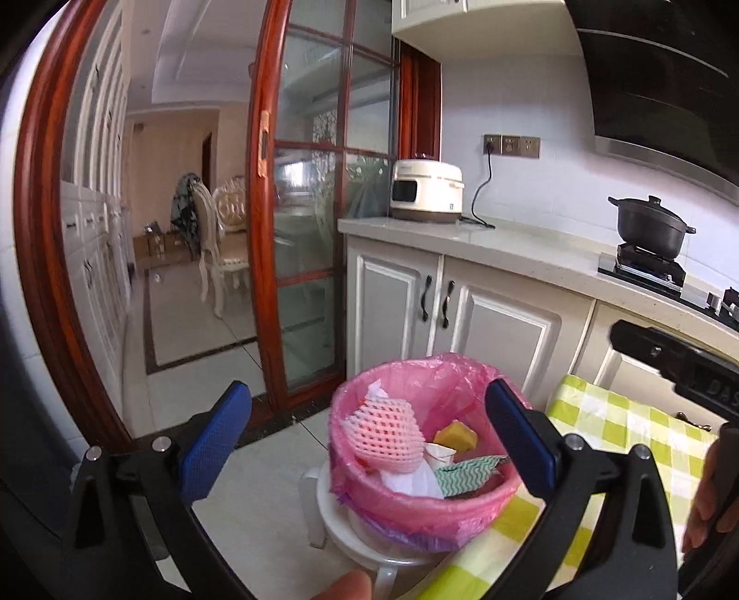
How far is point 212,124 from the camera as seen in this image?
368.6 cm

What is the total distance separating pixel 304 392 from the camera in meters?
1.215

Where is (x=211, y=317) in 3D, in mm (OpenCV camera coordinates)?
(-1235, 110, 1998)

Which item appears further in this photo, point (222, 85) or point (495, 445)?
point (222, 85)

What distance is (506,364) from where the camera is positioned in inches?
24.22

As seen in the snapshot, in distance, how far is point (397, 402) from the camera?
303 mm

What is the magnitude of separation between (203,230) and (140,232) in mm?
3128

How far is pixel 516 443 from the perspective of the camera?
0.262ft

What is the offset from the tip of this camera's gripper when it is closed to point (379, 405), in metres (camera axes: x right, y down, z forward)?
(0.012, 0.074, 0.161)

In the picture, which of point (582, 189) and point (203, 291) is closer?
point (582, 189)

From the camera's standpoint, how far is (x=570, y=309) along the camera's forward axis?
0.472 metres

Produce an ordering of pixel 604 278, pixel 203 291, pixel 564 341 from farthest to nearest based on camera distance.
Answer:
1. pixel 203 291
2. pixel 564 341
3. pixel 604 278

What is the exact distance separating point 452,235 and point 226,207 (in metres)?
2.829

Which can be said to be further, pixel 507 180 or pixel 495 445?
pixel 507 180

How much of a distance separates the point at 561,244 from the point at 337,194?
2.814 feet

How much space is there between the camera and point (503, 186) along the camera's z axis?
1.013m

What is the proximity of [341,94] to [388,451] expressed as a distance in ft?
3.835

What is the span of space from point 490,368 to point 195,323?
2137 millimetres

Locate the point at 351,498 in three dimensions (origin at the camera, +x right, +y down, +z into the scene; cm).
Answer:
(-1.7, 18.8, 22.9)

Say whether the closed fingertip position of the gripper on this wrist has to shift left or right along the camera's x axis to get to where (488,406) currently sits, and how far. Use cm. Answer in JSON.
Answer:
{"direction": "right", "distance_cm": 5.0}

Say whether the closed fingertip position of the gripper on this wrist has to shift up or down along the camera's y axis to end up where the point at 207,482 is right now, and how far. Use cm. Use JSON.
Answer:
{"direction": "down", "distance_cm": 2.3}

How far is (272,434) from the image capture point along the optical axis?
1.038 meters

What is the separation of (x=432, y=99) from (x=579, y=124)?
2.270 feet

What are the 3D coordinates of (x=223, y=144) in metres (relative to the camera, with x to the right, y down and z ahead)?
(-2.237, -2.468, 3.487)

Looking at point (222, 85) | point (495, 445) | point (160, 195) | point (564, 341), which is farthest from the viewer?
point (160, 195)

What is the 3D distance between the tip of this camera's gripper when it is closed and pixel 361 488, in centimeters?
15.1

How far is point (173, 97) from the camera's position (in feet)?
8.217
